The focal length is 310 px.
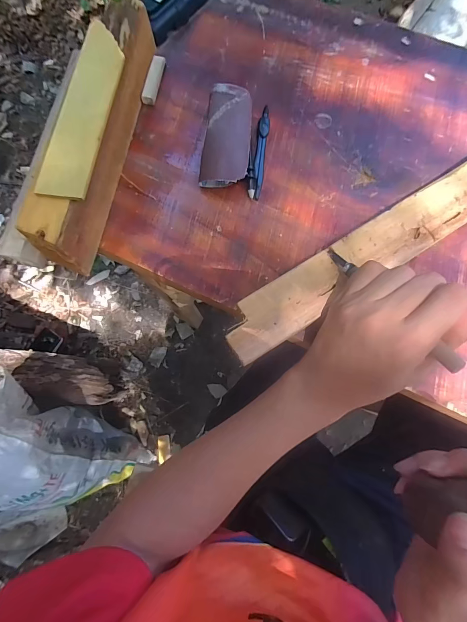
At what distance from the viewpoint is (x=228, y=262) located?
31.0cm

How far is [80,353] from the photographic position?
3.841 feet

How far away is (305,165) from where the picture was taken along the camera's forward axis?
1.097ft

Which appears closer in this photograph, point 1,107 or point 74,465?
point 74,465

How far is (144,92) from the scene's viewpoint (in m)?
0.36

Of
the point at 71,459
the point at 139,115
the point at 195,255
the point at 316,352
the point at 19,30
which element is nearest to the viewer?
the point at 316,352

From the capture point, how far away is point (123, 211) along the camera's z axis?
328 millimetres

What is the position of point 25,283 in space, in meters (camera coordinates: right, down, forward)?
(-0.830, -0.108, 1.258)

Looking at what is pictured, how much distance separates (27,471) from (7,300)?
33.11 inches

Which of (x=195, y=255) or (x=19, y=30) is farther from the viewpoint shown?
(x=19, y=30)

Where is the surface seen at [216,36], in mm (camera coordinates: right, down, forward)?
(-20, -336, 384)

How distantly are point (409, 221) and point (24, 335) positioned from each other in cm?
136.0

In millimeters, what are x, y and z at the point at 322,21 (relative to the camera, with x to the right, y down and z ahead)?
(108, -353, 384)

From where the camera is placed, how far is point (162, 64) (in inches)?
14.49

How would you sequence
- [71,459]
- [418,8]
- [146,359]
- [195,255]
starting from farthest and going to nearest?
1. [418,8]
2. [146,359]
3. [71,459]
4. [195,255]

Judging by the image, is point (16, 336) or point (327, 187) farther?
point (16, 336)

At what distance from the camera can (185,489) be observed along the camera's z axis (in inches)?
10.98

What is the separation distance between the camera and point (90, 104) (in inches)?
11.03

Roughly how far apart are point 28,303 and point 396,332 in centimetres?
138.4

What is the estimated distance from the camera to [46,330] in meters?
1.11

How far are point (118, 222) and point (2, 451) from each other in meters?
0.54

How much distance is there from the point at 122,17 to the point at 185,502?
475 millimetres

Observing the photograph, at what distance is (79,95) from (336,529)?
53.3 centimetres
